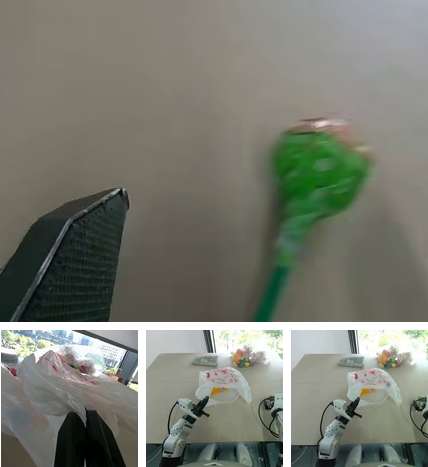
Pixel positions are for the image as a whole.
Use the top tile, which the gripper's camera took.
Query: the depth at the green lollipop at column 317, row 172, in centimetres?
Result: 11.5cm
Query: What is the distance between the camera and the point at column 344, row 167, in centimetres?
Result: 11.1cm
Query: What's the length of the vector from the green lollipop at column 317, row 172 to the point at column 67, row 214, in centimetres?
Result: 6.4cm
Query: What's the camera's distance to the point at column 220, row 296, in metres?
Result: 0.108m
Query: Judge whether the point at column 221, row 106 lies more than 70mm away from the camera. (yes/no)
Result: yes
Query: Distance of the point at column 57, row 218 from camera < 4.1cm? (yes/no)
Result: no
